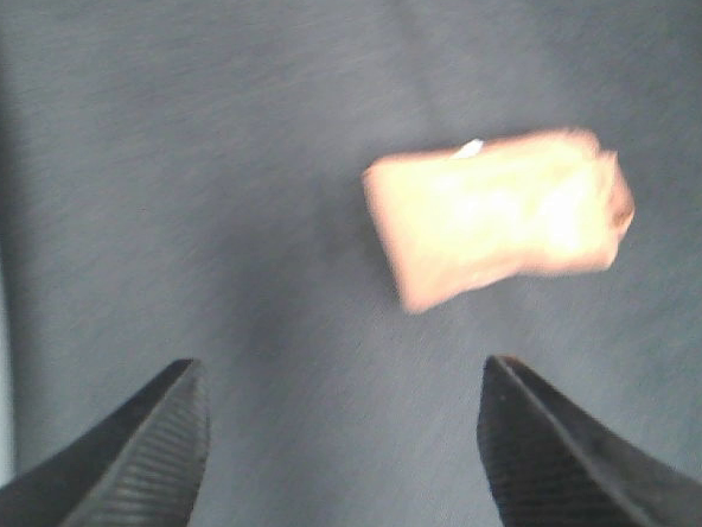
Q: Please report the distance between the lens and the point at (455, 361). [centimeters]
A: Around 42.7 centimeters
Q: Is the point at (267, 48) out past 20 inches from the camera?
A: No
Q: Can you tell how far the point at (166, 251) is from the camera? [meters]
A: Around 0.407 meters
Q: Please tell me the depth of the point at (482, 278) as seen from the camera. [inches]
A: Around 16.2 inches
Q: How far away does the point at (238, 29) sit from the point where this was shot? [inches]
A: Around 17.0 inches
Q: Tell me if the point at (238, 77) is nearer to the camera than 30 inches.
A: Yes
